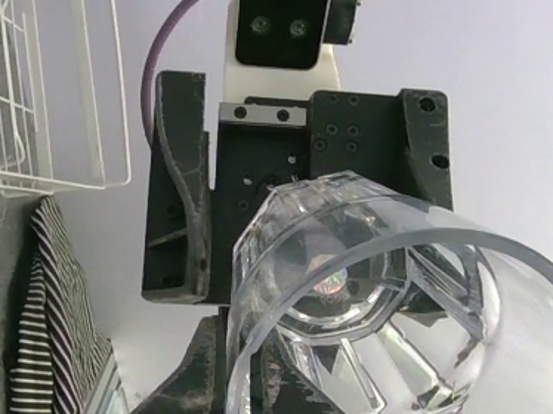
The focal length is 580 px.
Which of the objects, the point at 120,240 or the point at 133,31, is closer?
the point at 133,31

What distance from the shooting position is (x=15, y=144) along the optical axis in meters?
0.618

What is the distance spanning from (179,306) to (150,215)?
2.124 ft

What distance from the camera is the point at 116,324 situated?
877 mm

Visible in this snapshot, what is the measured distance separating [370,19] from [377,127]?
0.508 meters

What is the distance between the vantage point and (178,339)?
0.887 m

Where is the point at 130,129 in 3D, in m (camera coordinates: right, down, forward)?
(-0.195, -0.103, 0.773)

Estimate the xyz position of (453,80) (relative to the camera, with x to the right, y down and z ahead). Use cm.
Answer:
(22.6, -16.1, 76.3)

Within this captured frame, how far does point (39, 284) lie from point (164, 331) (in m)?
0.318

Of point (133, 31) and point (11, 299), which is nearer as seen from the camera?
point (11, 299)

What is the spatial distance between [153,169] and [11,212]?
0.432 m

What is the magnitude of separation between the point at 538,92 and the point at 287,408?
785 mm

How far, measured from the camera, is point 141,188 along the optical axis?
0.798 m

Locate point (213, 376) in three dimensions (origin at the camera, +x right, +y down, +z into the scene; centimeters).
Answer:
(-1.2, 3.1, 10.4)

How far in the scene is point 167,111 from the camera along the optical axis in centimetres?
23.9

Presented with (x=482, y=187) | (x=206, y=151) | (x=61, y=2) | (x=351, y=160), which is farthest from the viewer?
(x=482, y=187)

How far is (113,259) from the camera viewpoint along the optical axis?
83.4 cm

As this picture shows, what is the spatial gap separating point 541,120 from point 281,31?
0.613 m

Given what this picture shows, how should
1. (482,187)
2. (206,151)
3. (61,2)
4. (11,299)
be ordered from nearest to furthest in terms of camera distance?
(206,151), (11,299), (61,2), (482,187)

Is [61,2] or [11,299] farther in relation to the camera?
[61,2]

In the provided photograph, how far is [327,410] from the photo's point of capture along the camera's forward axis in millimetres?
85

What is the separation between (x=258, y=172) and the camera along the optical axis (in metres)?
0.270

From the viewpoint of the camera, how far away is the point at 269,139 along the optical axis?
0.912 ft
